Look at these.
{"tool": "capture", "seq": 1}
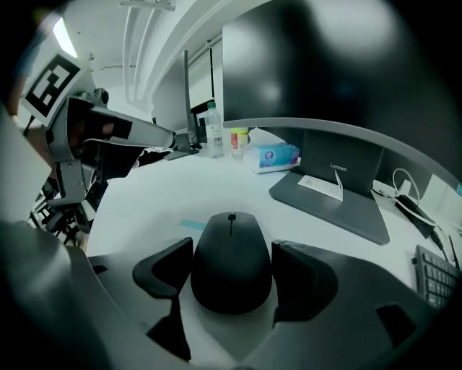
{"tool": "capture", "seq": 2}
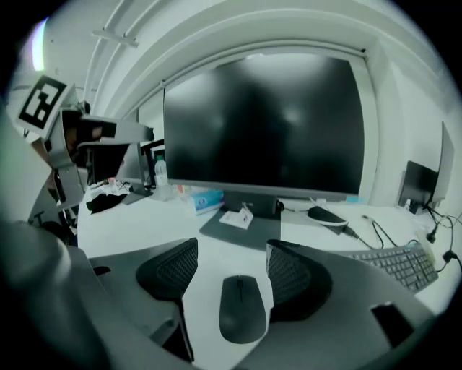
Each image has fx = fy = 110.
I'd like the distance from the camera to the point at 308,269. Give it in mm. The camera is 42 millimeters from the point at 308,269.
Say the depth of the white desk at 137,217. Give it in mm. The depth is 340 millimeters.
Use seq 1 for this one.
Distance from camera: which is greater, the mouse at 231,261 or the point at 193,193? The point at 193,193 is more distant.
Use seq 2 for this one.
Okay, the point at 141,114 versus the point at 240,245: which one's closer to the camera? It's the point at 240,245.
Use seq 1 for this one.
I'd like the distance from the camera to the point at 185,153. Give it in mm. Close to 545 millimeters.
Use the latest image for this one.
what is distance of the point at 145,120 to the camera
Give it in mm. I'd say 1004 millimeters.
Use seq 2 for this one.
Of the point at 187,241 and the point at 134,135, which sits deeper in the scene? The point at 134,135 is the more distant one.
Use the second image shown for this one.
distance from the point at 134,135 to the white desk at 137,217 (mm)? Somewhere around 386 millimeters.
